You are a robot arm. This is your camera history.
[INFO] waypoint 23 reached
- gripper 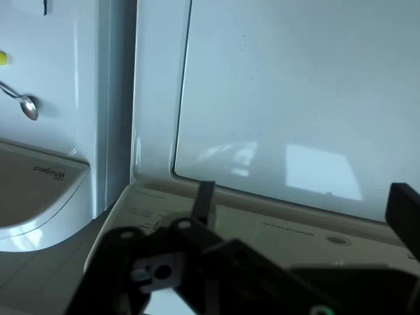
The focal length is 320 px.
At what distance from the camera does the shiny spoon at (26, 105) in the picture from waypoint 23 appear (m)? Roughly 0.595 m
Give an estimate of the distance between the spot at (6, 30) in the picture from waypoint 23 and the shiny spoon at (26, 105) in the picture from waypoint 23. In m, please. Roughly 0.122 m
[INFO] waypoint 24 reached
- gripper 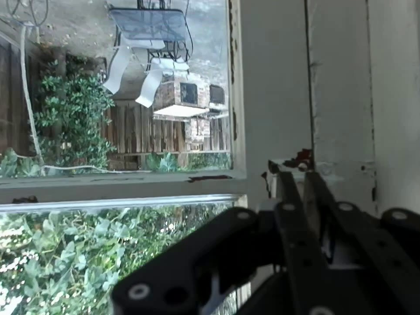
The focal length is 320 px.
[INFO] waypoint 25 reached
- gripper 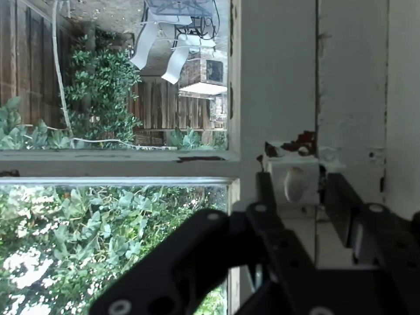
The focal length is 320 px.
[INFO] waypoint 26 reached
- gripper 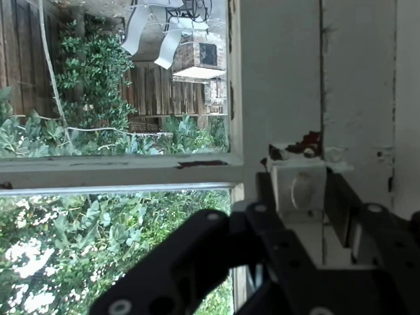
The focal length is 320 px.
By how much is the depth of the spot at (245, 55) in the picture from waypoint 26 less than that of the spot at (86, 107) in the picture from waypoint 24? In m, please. 4.568 m
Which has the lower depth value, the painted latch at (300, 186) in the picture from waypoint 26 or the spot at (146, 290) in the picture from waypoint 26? The spot at (146, 290) in the picture from waypoint 26
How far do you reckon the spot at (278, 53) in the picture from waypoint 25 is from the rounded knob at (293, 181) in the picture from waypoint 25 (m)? Roughly 0.080 m
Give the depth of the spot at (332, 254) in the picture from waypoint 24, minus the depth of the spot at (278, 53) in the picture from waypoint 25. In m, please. -0.070 m
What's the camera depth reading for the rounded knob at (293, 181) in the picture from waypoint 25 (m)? Roughly 0.173 m
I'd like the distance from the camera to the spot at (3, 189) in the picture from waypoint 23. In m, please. Roughly 0.625 m
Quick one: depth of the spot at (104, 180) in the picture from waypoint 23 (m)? Roughly 0.664 m
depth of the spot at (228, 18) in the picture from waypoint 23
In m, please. Roughly 0.484 m
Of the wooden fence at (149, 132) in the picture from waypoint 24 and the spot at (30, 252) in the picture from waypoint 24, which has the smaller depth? The spot at (30, 252) in the picture from waypoint 24
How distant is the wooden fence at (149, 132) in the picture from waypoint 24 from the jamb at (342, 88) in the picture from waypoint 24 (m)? Roughly 4.896 m
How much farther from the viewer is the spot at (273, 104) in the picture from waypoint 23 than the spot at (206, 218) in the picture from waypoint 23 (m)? Roughly 0.400 m
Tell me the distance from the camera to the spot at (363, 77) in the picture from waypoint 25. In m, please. Roughly 0.192 m
